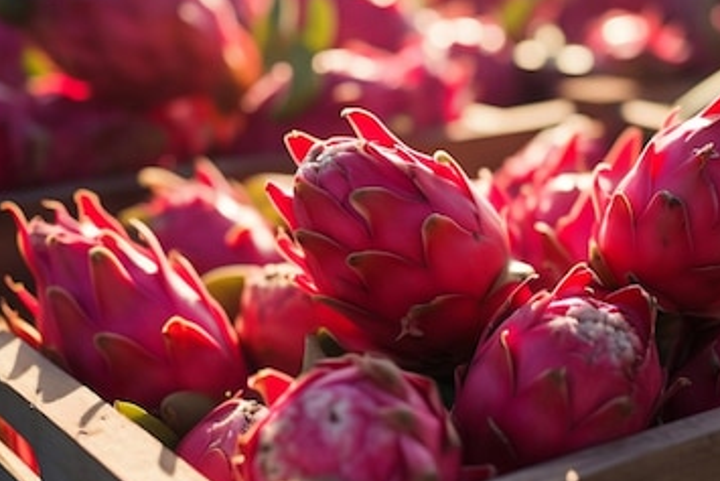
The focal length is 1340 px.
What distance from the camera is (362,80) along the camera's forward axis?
5.07 ft

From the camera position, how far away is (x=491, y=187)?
3.65ft

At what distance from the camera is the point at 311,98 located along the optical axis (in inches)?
59.2

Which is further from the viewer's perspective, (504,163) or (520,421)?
(504,163)

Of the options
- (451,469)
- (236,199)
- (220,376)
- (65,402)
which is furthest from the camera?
(236,199)

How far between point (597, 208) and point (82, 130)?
69 centimetres

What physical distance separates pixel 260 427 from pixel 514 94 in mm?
1316

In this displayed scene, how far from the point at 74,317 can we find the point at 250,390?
14cm

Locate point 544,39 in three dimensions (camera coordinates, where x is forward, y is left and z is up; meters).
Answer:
(2.23, -0.31, 0.34)

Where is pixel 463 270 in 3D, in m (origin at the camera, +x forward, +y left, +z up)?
(0.86, -0.07, -0.02)

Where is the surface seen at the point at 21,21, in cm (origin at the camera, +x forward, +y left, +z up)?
(150, 37, 24)

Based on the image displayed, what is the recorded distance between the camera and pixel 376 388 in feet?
2.37

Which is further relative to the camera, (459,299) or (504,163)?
(504,163)

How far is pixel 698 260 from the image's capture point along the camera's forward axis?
87 centimetres

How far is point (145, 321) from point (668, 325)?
1.25 ft

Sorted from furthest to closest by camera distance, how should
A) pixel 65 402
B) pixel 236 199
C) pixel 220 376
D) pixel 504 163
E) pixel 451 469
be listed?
pixel 504 163
pixel 236 199
pixel 220 376
pixel 65 402
pixel 451 469

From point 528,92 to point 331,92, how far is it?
0.55m

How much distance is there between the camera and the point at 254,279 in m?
1.06

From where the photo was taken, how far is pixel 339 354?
90 centimetres

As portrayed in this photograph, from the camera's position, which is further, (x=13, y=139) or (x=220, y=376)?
(x=13, y=139)

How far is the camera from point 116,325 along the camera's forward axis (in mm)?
994

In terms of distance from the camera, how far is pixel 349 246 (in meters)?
0.85

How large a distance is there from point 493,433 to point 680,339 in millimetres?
213
